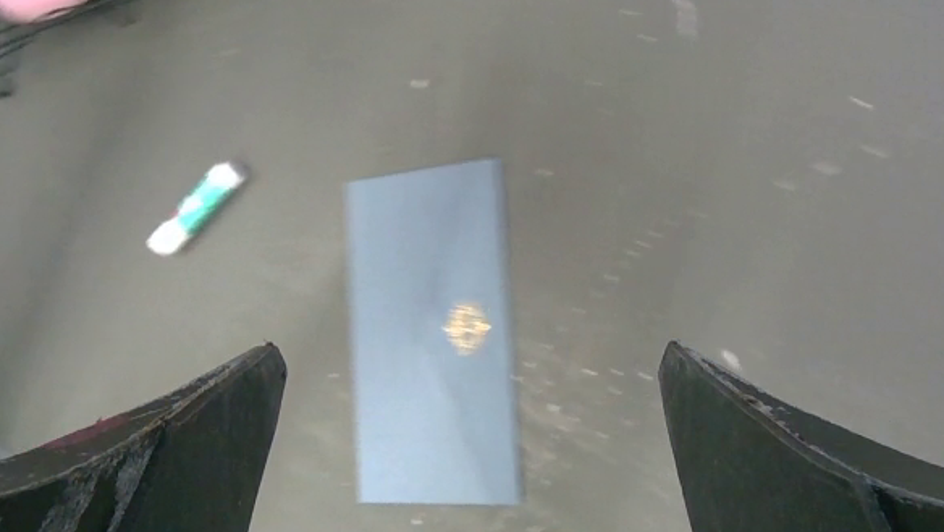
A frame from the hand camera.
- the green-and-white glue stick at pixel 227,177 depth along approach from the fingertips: 274 mm
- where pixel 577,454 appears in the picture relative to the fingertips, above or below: below
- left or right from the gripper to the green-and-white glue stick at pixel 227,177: left
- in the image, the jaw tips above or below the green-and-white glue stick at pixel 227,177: below
